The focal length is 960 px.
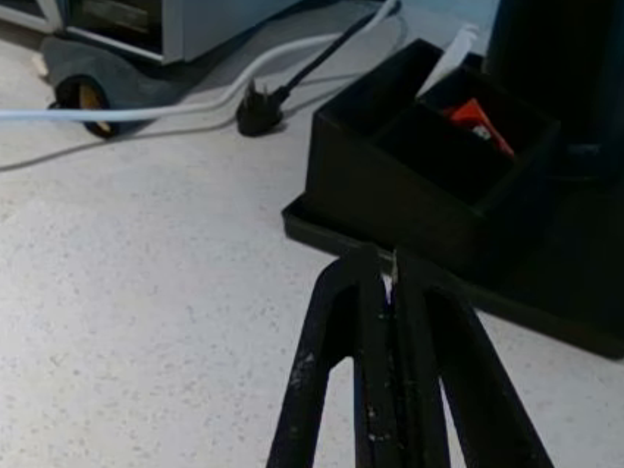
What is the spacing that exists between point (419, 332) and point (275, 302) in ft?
1.56

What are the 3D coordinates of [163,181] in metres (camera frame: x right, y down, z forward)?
(-0.105, -0.036, 0.687)

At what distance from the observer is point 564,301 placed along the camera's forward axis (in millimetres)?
605

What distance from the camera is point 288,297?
0.58 m

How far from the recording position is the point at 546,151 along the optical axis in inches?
26.25

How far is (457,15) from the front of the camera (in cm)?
100.4

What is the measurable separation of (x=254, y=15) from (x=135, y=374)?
0.45m

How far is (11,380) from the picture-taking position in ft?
1.64

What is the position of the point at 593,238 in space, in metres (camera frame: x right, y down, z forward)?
(0.200, 0.004, 0.678)

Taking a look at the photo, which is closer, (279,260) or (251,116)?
(279,260)

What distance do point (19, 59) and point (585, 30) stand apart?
469 mm

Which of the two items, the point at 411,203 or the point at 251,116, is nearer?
the point at 411,203

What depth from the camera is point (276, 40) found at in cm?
90.0

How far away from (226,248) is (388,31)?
414 mm

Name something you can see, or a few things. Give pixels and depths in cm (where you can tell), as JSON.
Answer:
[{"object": "red packet", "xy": [479, 128], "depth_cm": 68.8}, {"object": "kettle", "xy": [602, 13], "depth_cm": 67.0}, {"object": "black box", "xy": [414, 159]}, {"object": "black tray", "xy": [610, 248], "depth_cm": 66.8}]

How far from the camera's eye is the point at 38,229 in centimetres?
61.9

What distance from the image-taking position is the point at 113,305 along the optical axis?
56.2 centimetres
